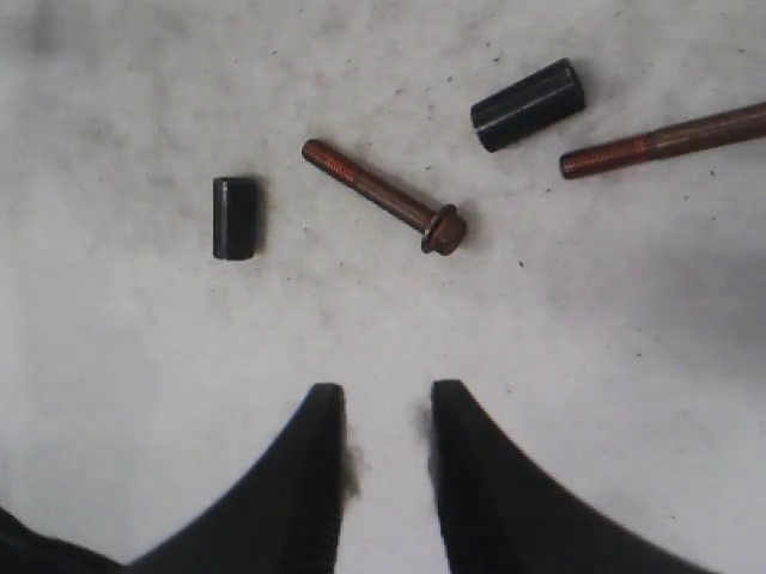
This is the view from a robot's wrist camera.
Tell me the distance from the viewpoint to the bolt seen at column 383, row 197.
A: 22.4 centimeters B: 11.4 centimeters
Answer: A: 22.4 centimeters
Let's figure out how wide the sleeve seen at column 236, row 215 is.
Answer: 2.0 centimeters
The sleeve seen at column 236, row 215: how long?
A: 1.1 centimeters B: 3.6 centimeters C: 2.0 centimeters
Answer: B: 3.6 centimeters
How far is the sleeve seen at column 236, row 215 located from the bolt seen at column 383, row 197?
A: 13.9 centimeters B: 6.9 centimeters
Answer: B: 6.9 centimeters
